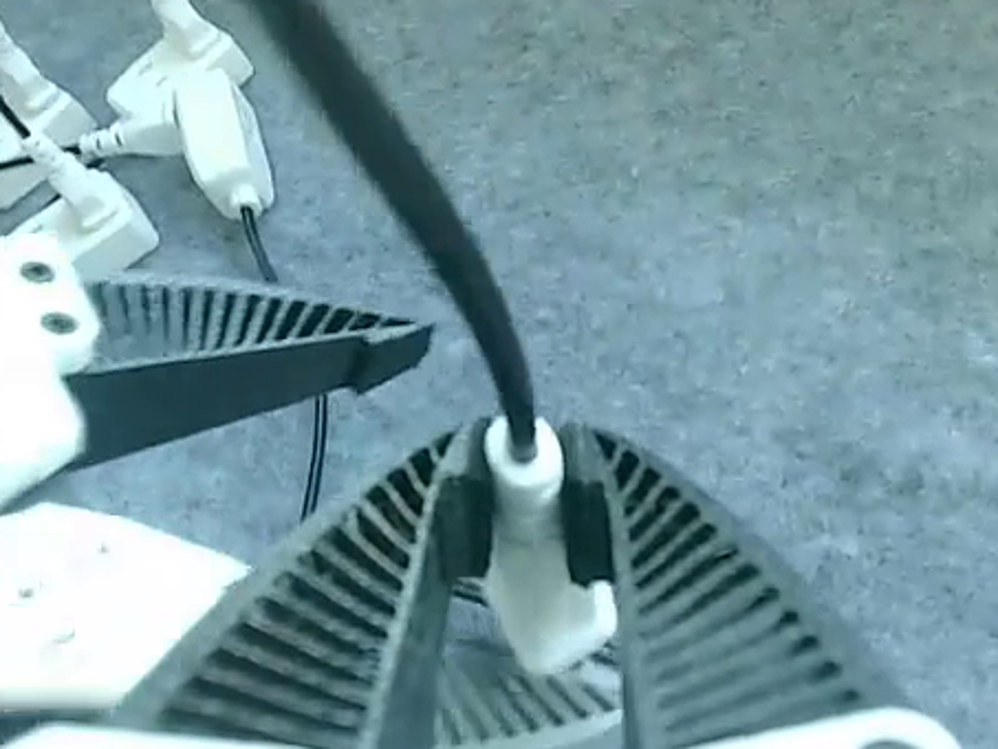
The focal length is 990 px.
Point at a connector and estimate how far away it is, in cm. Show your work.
Position in the image: (194, 42)
Opposite edges: (110, 103), (198, 13)
Span in pixels = √((198 - 110)² + (103 - 13)²) = 126 px
Physical span ≈ 4.8 cm
Distance = focal length · physical span / span in pixels = 990 · 4.8 / 126 = 37.7 cm
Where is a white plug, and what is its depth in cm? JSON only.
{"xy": [556, 620], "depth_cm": 13.3}
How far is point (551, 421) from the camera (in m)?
0.286
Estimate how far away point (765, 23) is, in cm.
35.7
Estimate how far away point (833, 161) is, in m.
0.318
